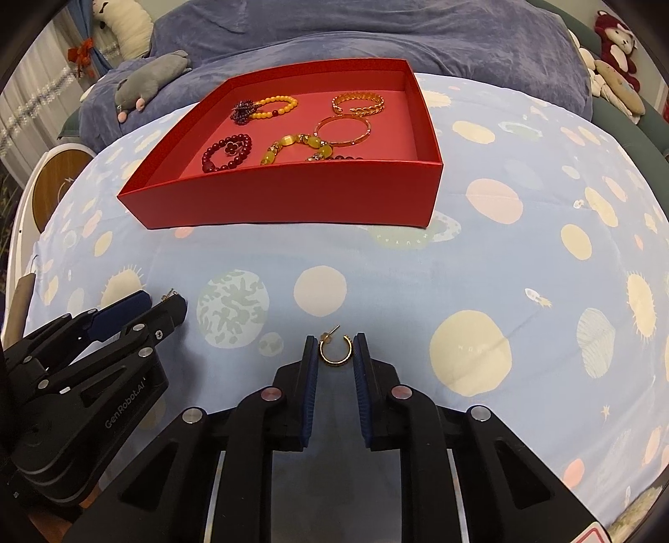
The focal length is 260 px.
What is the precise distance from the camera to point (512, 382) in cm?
10.4

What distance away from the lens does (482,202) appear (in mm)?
160

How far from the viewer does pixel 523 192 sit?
16.1 cm

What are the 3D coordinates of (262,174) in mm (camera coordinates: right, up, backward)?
(-40, 58, -129)

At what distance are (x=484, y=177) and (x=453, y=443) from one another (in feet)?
0.630

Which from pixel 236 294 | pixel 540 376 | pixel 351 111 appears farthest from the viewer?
pixel 351 111

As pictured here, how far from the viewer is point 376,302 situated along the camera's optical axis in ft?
0.445

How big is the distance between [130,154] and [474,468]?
1.798 ft

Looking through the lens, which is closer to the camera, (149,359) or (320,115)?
(149,359)

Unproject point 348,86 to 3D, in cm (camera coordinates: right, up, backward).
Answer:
(1.6, 24.8, -26.1)

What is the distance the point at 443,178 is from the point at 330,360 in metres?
0.153

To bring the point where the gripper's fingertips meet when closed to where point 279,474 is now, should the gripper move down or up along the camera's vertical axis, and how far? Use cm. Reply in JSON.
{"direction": "down", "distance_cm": 5.7}

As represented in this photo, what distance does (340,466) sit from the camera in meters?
0.098

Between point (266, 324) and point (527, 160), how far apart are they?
0.270 metres

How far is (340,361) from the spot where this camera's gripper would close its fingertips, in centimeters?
0.8

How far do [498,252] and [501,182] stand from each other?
75 millimetres

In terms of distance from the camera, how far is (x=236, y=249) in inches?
6.44

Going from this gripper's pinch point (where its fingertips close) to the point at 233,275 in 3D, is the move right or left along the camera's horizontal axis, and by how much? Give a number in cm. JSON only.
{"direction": "left", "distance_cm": 6.5}

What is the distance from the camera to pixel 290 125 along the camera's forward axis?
0.775 ft

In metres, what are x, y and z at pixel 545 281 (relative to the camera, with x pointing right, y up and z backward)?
(0.134, 0.000, -0.126)

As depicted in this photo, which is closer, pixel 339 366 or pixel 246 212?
pixel 339 366

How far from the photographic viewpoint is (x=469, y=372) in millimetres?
111

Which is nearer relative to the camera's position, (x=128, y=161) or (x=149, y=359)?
(x=149, y=359)

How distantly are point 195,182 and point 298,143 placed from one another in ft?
0.381

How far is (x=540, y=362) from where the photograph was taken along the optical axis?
0.344 ft

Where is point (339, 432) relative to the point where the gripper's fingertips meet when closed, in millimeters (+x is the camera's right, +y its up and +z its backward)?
(0, -34, 23)

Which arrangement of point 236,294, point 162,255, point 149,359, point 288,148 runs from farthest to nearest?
1. point 288,148
2. point 162,255
3. point 236,294
4. point 149,359
